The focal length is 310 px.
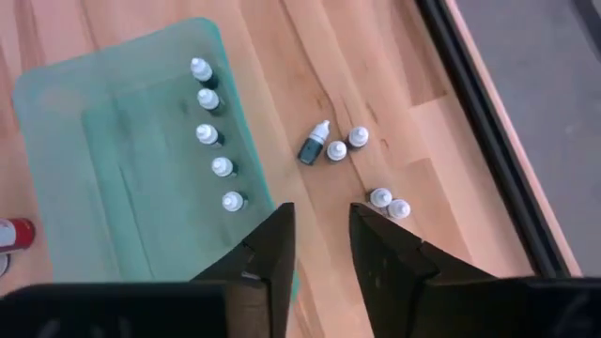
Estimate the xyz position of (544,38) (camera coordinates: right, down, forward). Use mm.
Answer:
(1003, -525, 1233)

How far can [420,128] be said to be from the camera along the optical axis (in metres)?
0.318

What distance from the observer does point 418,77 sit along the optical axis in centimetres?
32.5

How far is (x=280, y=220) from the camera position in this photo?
0.291ft

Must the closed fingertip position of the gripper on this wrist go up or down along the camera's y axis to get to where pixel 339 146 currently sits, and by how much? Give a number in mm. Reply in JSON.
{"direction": "up", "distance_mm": 36}

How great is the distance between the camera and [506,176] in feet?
0.973

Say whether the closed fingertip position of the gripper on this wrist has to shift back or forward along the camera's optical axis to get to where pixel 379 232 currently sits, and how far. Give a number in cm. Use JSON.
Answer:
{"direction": "back", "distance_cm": 2.8}

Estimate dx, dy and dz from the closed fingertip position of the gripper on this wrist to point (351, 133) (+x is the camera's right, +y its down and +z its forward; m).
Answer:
(0.039, -0.049, 0.178)

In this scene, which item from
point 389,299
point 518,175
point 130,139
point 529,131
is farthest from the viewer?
point 529,131

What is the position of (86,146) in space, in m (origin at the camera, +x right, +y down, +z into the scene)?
(-0.225, -0.021, 0.323)

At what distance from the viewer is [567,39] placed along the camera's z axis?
4.035ft

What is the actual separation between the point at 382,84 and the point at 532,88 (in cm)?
124.4

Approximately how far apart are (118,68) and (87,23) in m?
0.068

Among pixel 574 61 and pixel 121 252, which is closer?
pixel 121 252

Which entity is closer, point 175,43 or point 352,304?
point 352,304

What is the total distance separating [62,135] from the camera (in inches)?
12.77

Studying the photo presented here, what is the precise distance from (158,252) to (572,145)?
1.496m

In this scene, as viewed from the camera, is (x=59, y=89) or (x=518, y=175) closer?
(x=518, y=175)

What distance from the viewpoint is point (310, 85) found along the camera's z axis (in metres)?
0.326

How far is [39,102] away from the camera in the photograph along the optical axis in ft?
1.077

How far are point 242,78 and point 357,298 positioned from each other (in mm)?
255

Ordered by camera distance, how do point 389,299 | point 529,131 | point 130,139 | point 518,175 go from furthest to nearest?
point 529,131, point 130,139, point 518,175, point 389,299

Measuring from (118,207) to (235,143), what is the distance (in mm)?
137

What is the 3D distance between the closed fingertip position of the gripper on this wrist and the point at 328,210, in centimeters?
20.4

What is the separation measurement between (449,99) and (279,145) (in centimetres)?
18.6

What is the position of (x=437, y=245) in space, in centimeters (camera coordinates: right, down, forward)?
(13.9, 7.9, 30.4)

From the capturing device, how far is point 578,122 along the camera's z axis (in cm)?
118.6
